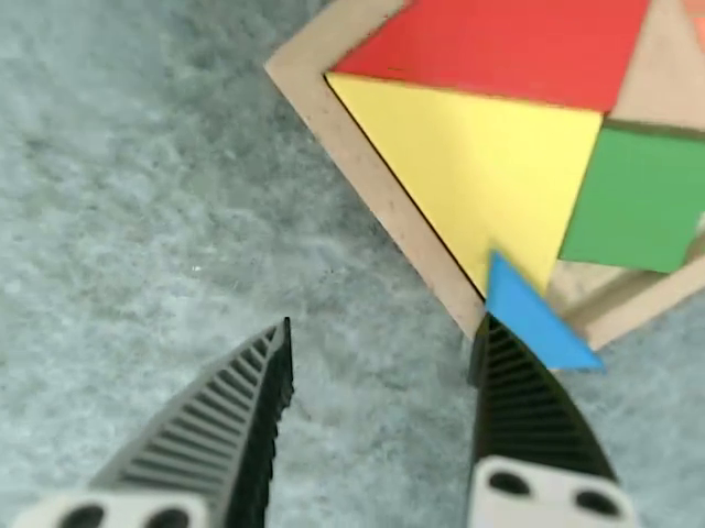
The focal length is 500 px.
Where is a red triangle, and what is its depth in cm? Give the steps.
Location: (559, 52)
Opposite edges: (347, 56), (630, 56)
Apparent size = 630 - 347 = 283 px
Actual size ~ 6.7 cm
Depth = focal length * actual size / apparent size = 500 * 6.7 / 283 = 11.8 cm
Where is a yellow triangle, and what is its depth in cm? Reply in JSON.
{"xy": [490, 167], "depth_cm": 12.9}
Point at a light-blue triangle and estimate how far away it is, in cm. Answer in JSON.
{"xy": [512, 303], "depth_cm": 14.1}
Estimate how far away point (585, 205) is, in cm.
13.3
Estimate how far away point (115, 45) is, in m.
0.121
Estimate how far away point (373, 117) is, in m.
0.123
